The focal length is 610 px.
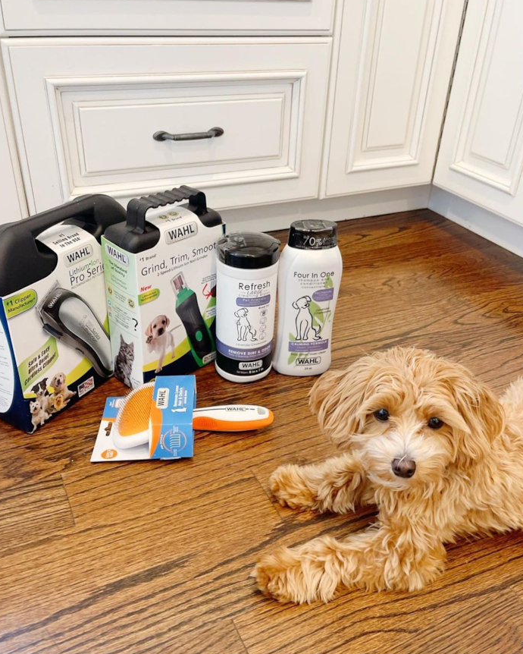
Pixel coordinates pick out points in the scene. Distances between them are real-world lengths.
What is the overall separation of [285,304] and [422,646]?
56cm

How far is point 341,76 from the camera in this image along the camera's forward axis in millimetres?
1448

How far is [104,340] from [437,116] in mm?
1100

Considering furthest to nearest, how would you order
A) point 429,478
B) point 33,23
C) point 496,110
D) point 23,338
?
point 496,110, point 33,23, point 23,338, point 429,478

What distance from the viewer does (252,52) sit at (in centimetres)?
133

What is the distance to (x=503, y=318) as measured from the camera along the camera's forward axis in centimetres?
134

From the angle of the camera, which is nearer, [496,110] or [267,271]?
[267,271]

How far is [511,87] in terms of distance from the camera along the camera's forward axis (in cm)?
143

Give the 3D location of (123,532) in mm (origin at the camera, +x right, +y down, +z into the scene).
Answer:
(-183, 273, 821)

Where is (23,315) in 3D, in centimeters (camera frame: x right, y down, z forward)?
(-34, -2, 89)

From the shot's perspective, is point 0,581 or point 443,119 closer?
point 0,581

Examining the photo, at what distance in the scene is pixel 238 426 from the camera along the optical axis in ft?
3.21

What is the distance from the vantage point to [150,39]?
1.23 metres

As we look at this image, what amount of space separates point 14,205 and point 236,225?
55 centimetres

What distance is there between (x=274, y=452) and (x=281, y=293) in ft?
0.89

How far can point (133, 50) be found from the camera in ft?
3.99

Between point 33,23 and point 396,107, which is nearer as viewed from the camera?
point 33,23

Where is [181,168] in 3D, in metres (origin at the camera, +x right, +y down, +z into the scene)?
(-0.18, -0.36, 1.38)

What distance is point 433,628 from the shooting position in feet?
2.36

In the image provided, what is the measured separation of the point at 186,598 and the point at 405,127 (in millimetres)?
1297

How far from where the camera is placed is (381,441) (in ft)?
2.32

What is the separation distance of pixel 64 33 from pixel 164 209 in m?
0.42

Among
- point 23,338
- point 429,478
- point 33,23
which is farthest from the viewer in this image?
point 33,23
